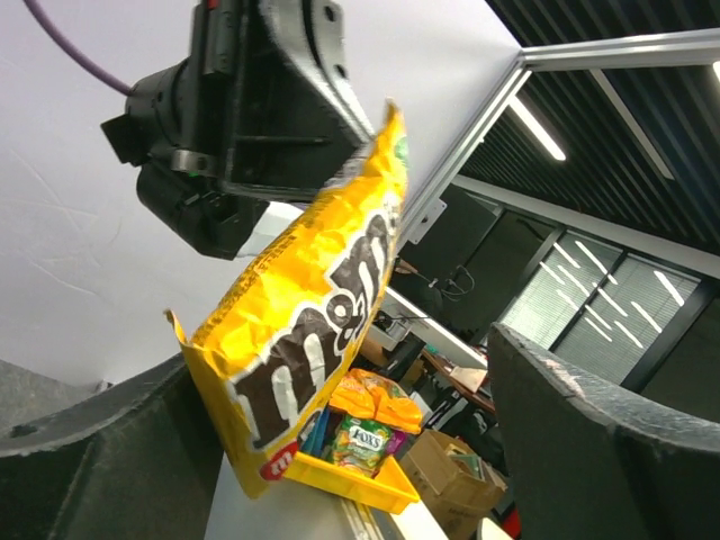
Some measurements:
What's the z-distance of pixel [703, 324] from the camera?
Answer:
4.35m
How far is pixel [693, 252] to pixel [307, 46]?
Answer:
5.10m
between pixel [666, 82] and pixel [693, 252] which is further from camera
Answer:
Pixel [693, 252]
